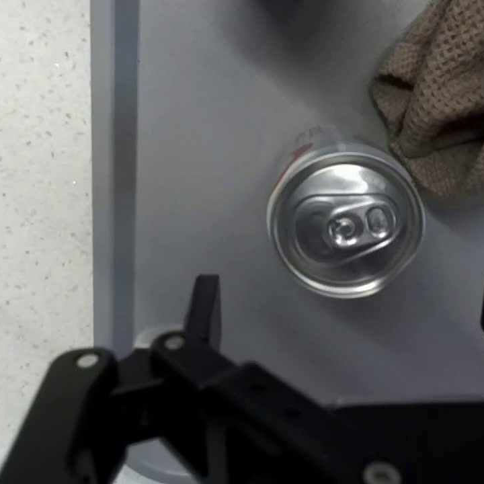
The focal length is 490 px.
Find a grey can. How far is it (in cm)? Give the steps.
Location: (346, 214)
Endpoints: (275, 184), (414, 254)
Span in pixels = sqrt((414 - 275)**2 + (254 - 184)**2) = 156 px
Physical span ~ 5.6 cm
Distance = focal length * physical span / span in pixels = 490 * 5.6 / 156 = 17.6 cm
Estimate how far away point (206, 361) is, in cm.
10.5
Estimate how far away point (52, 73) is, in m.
0.267
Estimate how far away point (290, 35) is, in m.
0.253
